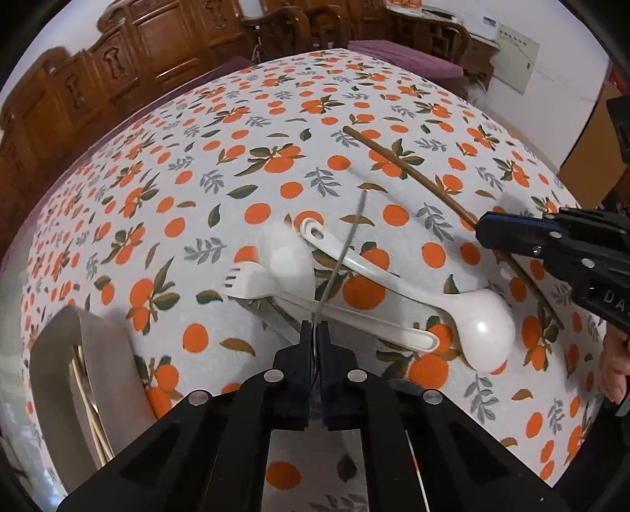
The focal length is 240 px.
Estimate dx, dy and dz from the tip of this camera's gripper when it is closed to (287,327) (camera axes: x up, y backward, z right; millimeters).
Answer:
(-2, -16, -16)

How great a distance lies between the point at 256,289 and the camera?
139 mm

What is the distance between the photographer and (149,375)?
13.3 cm

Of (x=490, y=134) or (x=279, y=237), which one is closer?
(x=279, y=237)

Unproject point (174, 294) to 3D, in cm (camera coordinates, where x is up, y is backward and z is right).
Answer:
(-2.0, -16.0, -10.5)

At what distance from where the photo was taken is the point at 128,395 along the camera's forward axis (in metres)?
0.106

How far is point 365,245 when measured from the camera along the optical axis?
16.7cm

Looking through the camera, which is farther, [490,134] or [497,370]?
[490,134]

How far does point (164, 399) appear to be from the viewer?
0.126m

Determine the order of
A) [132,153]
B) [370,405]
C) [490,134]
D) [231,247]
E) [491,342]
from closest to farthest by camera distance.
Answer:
1. [370,405]
2. [491,342]
3. [231,247]
4. [490,134]
5. [132,153]

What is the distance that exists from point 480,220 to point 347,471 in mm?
165

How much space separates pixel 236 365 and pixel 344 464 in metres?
0.091

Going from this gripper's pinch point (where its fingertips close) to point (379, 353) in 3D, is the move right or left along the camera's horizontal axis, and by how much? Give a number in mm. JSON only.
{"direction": "right", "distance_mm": 39}

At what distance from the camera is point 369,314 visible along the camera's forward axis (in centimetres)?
14.6

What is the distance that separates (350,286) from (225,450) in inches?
4.86

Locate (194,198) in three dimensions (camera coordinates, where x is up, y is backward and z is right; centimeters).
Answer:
(6.5, -20.1, -11.2)

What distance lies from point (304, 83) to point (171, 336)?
0.385 metres

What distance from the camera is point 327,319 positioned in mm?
146

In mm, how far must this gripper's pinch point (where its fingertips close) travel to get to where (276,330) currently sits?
28

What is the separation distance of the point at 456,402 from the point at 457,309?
0.060m

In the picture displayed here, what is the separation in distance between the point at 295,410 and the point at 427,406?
42 mm

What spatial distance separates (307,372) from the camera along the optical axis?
8.5cm

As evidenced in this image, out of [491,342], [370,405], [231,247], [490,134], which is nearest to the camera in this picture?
[370,405]

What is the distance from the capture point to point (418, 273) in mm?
155

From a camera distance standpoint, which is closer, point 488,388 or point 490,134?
point 488,388

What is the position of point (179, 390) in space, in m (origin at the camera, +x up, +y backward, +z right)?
(-0.082, -0.129, -0.091)

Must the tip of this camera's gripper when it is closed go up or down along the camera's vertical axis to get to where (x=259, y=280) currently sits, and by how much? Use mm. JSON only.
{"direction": "up", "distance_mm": 27}
